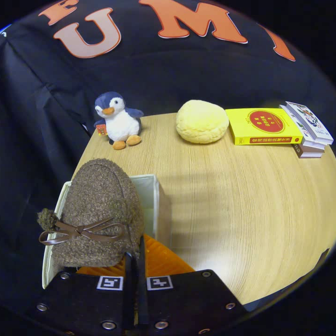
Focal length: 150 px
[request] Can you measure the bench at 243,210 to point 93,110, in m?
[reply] 0.929 metres
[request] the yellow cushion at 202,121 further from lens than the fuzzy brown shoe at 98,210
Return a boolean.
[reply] True
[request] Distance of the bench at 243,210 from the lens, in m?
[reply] 0.334 metres
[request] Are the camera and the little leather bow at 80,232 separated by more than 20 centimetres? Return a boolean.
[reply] False
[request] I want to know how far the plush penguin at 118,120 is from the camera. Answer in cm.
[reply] 47.3 centimetres
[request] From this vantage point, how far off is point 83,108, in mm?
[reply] 742 millimetres
